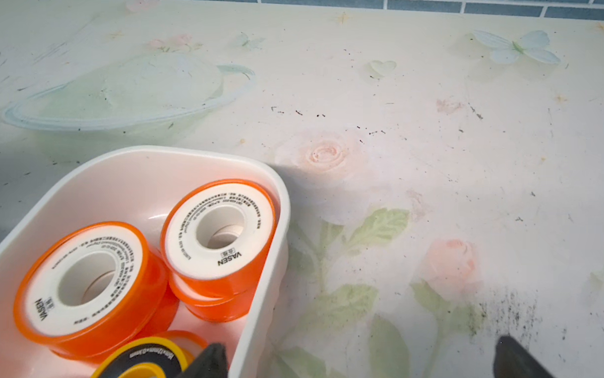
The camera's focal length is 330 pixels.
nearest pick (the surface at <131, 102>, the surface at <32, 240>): the surface at <32, 240>
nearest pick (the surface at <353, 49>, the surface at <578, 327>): the surface at <578, 327>
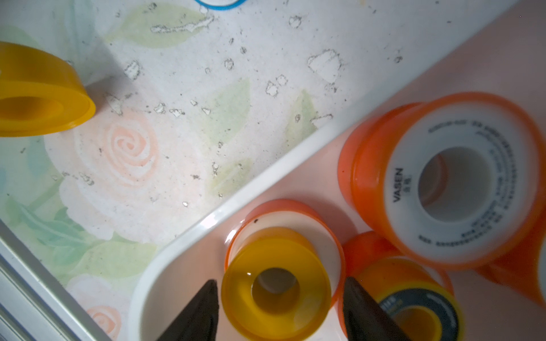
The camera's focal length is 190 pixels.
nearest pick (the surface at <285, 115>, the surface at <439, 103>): the surface at <439, 103>
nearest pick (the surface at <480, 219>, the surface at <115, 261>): the surface at <480, 219>
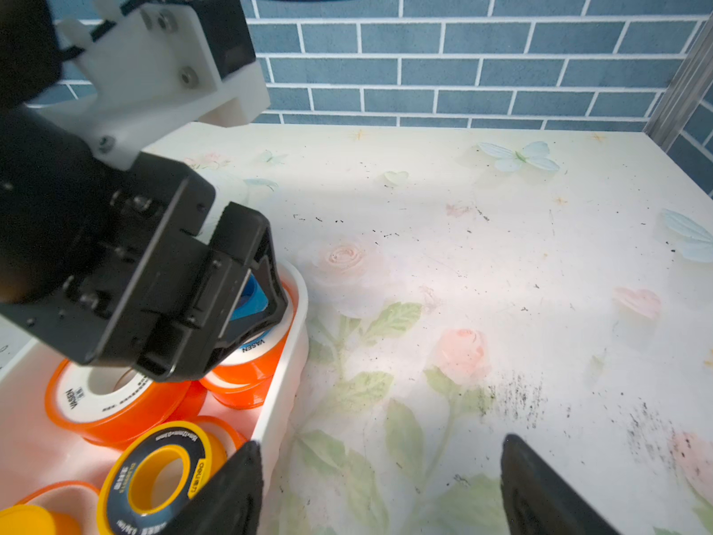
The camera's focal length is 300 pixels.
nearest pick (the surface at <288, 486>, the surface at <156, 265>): the surface at <156, 265>
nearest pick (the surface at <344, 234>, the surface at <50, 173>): the surface at <50, 173>
